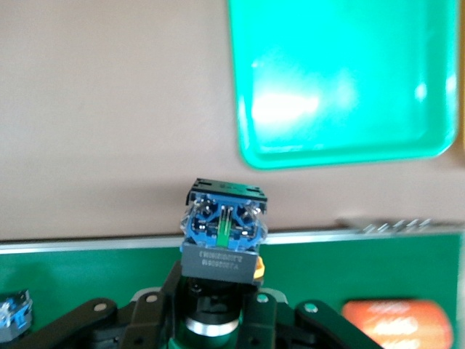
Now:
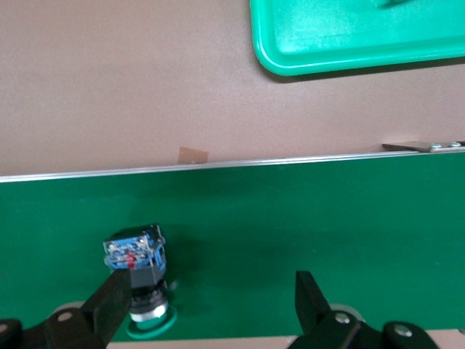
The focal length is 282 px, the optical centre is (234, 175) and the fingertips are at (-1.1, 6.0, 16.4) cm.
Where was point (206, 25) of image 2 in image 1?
[203, 129]
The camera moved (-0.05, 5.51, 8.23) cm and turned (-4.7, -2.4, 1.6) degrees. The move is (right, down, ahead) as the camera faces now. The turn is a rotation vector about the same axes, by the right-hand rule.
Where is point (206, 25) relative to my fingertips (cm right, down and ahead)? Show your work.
In image 1: (203, 129)
Lens distortion: small
Corrected for the turn = (203, 129) rotated by (4.7, 2.4, -1.6) degrees = (213, 106)
Disparity in y = 106 - 25 = 81 px
Pixels from centre = 106 - 175 = -69 px
Depth = (focal length * move down - pixels from centre * move ahead) / disparity = (282 * 5.51 - (-69) * 8.23) / 81 = (1553.82 - (-567.87)) / 81 = 2121.69 / 81 = 26.2 cm
Right of the camera ≈ -2.6 cm
Down from the camera ≈ -14.1 cm
From the fingertips = (right, down, depth) - fingertips = (-2.6, -14.1, 26.2) - (-1.1, 6.0, 16.4) = (-1.5, -20.1, 9.8) cm
Between the fingers? no
